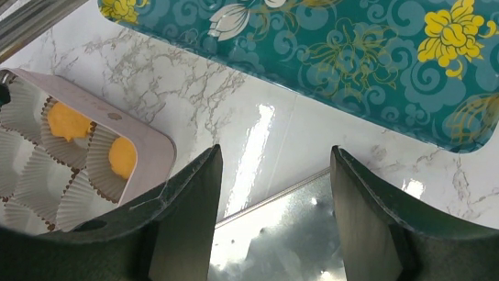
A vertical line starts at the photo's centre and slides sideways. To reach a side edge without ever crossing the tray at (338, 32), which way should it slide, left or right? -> Left
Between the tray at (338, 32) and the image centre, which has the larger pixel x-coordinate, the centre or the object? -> The object
